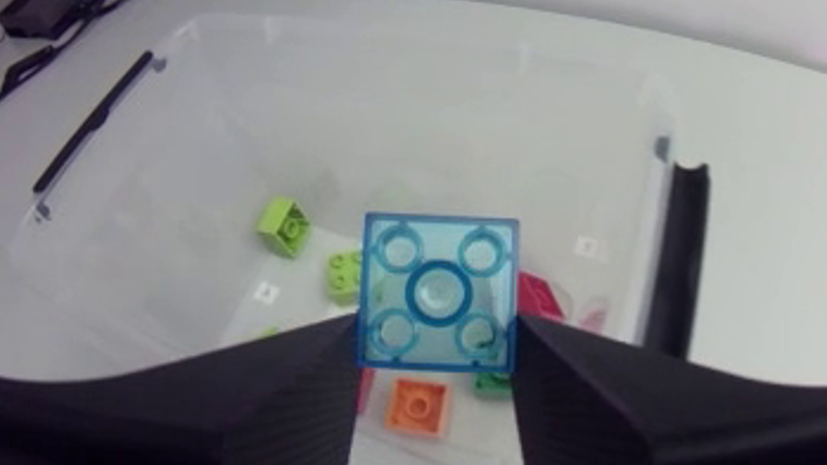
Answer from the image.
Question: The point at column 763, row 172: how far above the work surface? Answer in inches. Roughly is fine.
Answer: 0

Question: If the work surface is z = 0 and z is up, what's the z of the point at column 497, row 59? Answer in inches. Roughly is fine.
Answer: 7

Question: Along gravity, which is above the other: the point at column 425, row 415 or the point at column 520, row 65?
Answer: point at column 520, row 65

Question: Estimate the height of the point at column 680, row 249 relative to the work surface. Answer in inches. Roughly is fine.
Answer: 7

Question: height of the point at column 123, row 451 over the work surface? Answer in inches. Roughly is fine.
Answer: 11

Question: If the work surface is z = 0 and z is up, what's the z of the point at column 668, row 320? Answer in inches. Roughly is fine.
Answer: 7

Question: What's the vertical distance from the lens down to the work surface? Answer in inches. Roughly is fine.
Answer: 13

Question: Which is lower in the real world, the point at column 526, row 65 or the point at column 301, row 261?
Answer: point at column 301, row 261

